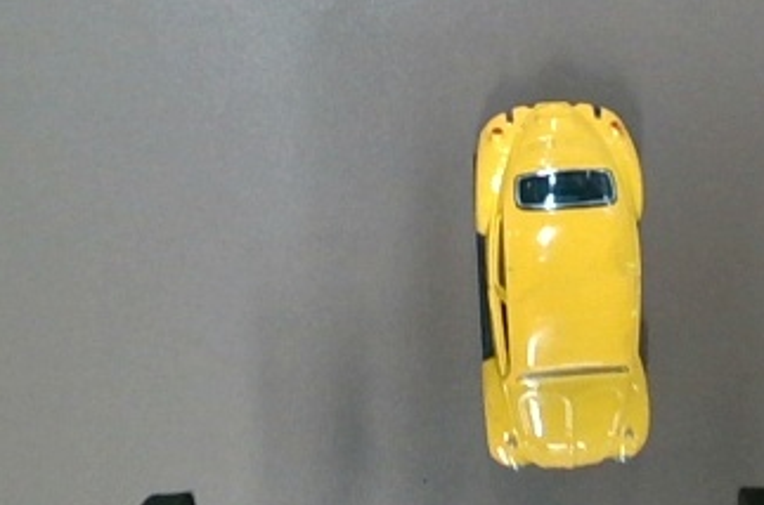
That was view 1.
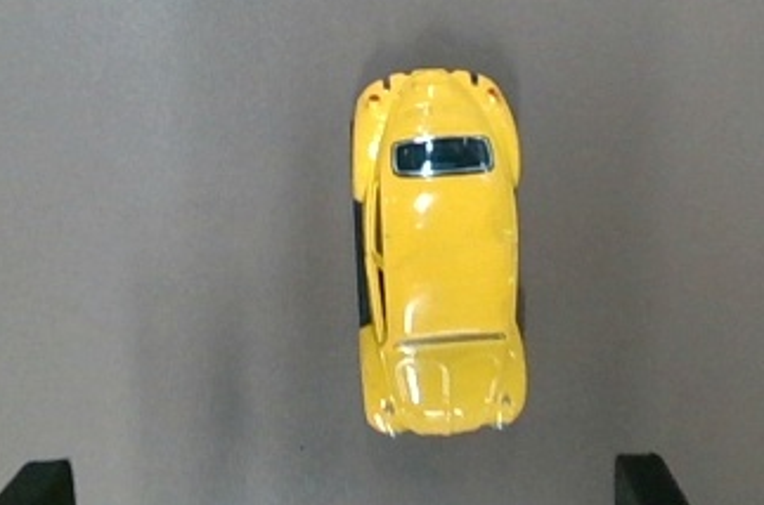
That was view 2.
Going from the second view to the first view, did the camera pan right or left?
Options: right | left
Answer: left
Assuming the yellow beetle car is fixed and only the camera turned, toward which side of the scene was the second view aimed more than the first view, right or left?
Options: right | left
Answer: right
